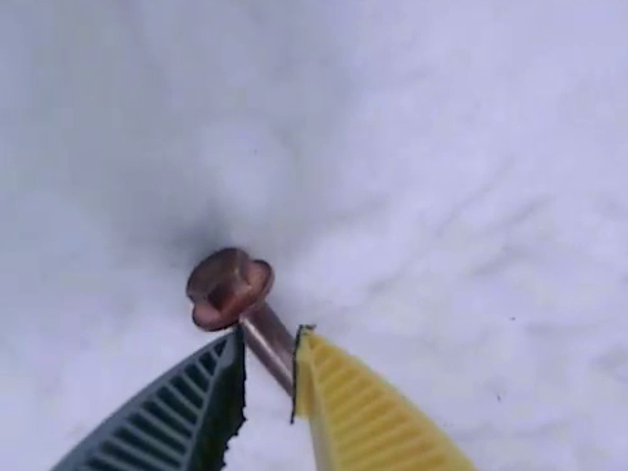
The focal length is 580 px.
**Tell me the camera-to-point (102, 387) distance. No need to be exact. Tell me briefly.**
Close to 6 inches.

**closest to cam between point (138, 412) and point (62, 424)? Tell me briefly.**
The nearer one is point (138, 412).

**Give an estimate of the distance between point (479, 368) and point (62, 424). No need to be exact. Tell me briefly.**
My estimate is 5 inches.

